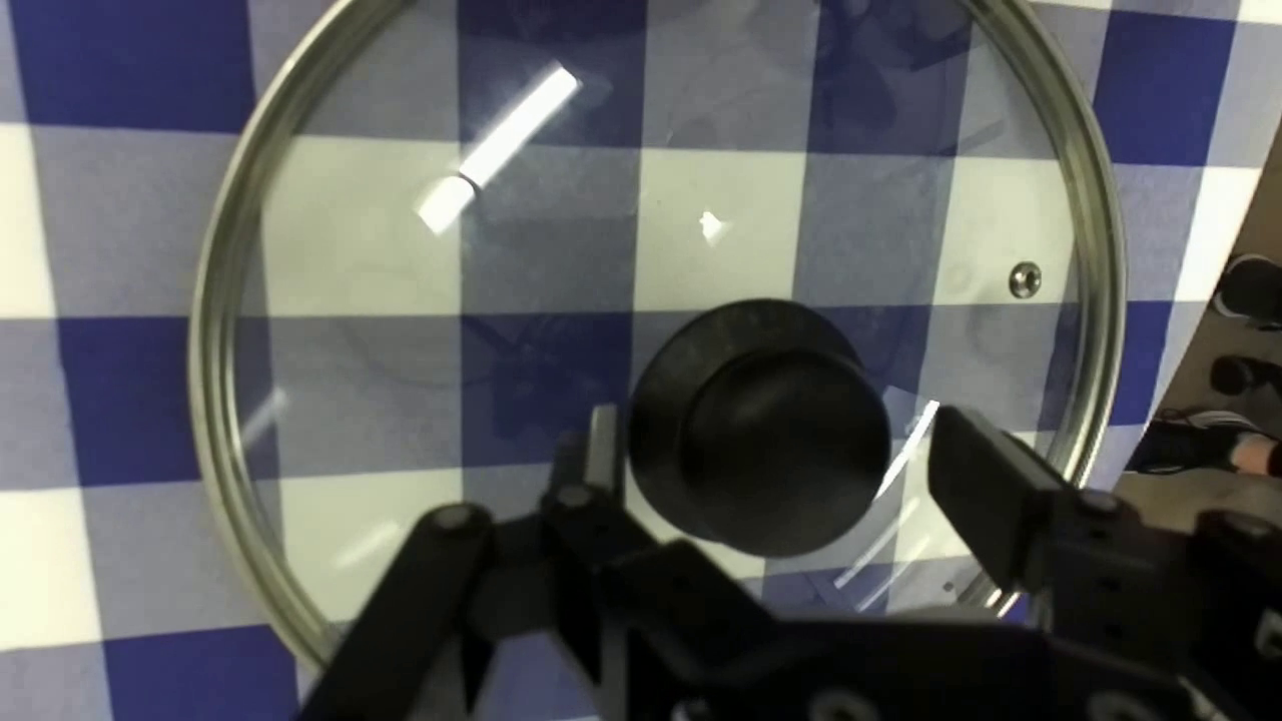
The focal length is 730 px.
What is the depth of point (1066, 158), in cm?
21.0
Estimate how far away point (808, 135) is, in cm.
19.4
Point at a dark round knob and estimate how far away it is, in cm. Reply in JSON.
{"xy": [758, 437], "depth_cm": 15.7}
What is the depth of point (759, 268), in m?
0.200
